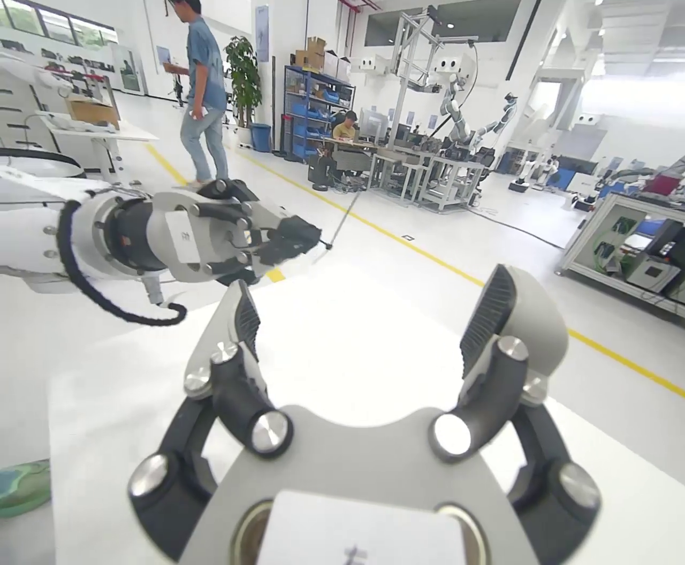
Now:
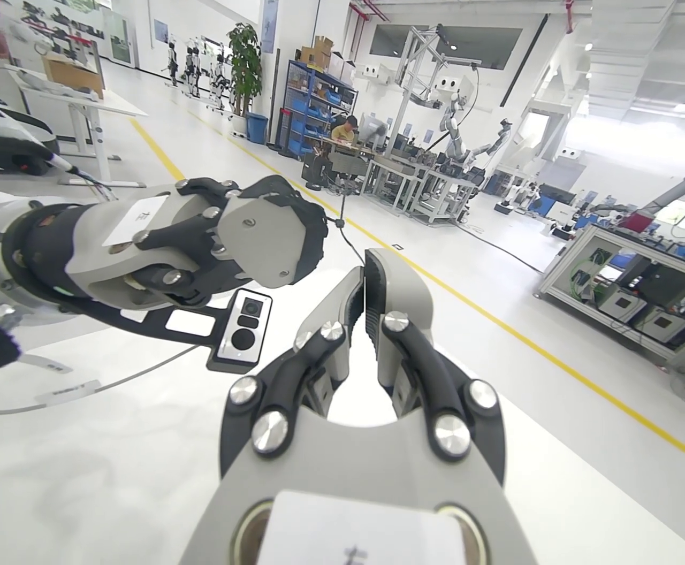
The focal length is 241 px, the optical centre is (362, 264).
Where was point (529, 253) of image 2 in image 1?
[548, 230]
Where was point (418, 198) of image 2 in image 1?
[425, 186]
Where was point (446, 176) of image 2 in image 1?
[452, 161]
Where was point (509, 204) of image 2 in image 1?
[525, 181]
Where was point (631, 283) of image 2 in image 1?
[662, 250]
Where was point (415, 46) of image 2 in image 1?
[407, 32]
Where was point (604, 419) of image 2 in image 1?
[636, 392]
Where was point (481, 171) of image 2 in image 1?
[490, 150]
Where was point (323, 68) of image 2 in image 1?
[318, 69]
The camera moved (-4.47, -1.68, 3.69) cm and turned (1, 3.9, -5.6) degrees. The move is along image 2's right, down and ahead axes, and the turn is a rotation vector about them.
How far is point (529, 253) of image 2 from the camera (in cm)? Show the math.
Match in image 1: (548, 230)
Lens distortion: small
With the camera's turn undone = (548, 230) rotated by (-1, -3.9, 5.6) degrees = (525, 252)
Parallax in x = 525 - 529 = -4 px, too small to triangulate
Depth by eye ≈ 421.6 cm
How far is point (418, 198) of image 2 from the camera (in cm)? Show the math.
Match in image 1: (425, 186)
Lens distortion: small
With the camera's turn undone = (425, 186) rotated by (-1, -3.9, 5.6) degrees = (414, 197)
Parallax in x = 414 - 418 = -4 px, too small to triangulate
Depth by eye ≈ 395.6 cm
